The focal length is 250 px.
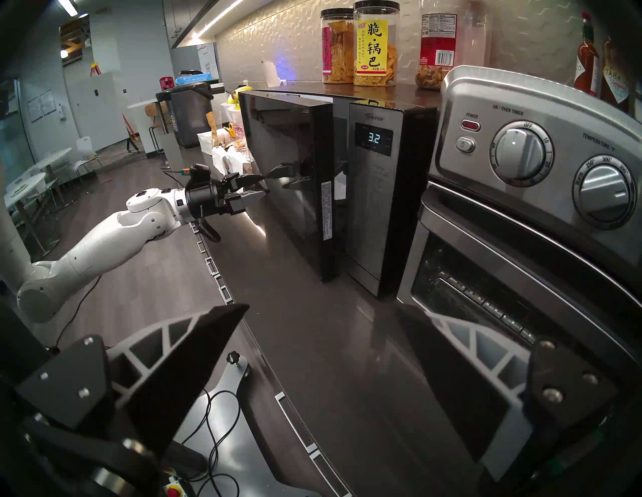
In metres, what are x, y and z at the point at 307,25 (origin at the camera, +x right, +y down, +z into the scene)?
(-0.037, -0.816, 0.804)

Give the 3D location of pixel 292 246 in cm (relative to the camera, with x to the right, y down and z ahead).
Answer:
(-5.8, 0.7, 55.1)

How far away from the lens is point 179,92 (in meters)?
1.16

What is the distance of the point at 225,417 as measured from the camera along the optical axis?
0.92m

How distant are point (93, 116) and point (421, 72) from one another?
19.334 feet

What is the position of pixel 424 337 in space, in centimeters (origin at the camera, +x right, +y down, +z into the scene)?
(4.0, 3.6, 8.8)

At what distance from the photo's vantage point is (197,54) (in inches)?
83.54

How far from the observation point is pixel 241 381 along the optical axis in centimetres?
104.7

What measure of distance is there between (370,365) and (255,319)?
0.650 ft

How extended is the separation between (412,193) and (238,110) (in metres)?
1.07

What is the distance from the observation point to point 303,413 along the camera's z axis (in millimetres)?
283

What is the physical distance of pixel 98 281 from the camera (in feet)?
5.55

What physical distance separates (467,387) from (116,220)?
1.952 feet

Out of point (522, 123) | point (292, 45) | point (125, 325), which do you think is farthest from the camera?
point (125, 325)

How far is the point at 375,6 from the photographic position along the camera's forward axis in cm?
39.3

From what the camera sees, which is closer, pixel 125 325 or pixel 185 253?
pixel 125 325

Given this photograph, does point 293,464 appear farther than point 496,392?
Yes

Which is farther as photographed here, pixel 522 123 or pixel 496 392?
pixel 522 123

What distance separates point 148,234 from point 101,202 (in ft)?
11.71

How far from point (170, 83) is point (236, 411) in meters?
4.36

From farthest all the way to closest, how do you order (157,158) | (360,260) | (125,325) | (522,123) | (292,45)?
(157,158), (125,325), (292,45), (360,260), (522,123)

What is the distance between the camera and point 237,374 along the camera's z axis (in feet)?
3.46

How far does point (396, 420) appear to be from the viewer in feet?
0.87
